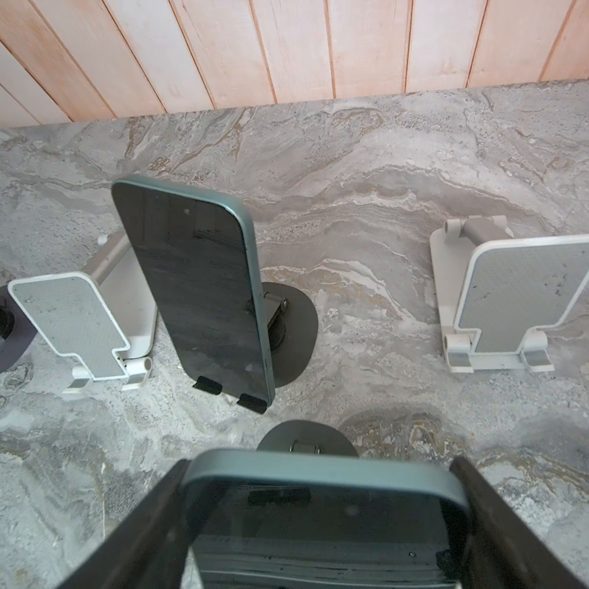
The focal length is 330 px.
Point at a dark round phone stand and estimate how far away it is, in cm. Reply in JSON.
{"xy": [291, 309], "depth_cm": 27.9}
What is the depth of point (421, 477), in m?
0.077
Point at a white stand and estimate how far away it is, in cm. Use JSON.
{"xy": [510, 285], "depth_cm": 18.8}
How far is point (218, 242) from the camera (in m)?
0.144
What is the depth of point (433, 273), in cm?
27.5
